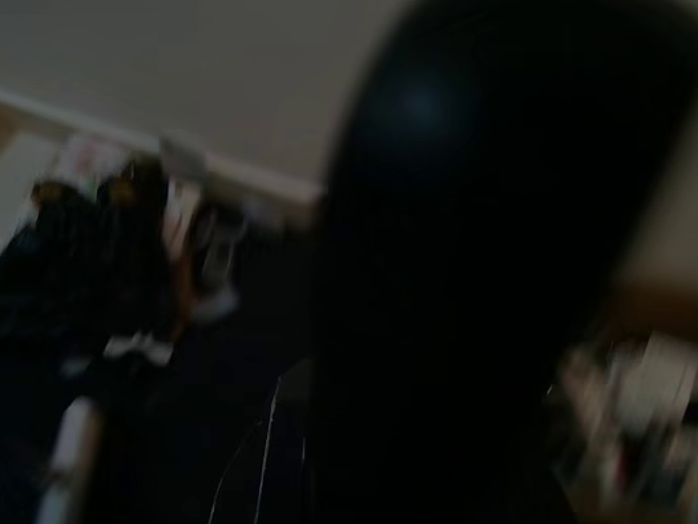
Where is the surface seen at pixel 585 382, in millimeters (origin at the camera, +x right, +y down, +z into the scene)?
(264, 135, 613)

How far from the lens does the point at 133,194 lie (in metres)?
0.751

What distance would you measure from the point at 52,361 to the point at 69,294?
98 millimetres

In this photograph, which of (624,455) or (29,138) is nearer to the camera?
(624,455)

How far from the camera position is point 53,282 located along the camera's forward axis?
28.38 inches

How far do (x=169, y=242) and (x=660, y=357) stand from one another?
0.638 metres

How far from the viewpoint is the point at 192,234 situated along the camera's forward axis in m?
0.812

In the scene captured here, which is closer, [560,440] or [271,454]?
[271,454]

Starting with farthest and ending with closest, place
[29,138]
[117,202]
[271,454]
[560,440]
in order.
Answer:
[29,138], [117,202], [560,440], [271,454]

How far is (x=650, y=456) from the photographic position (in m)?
0.583

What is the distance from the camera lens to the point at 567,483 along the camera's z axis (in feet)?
1.878

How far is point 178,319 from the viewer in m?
0.741

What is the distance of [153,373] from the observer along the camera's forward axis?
71.2 centimetres

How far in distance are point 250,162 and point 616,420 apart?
565 mm

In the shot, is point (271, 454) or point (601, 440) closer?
point (271, 454)

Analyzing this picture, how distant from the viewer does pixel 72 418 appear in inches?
23.83

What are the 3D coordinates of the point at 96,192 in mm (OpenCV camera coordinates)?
(-376, -103, 788)

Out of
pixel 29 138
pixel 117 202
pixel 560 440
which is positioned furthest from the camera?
pixel 29 138

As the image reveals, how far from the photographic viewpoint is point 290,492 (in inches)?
2.65

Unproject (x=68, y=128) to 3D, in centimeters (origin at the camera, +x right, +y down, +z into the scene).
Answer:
(-46.8, -22.2, 88.1)

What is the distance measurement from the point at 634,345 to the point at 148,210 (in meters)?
0.659

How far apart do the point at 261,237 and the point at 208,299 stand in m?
0.131

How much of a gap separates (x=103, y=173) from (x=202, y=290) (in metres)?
0.258
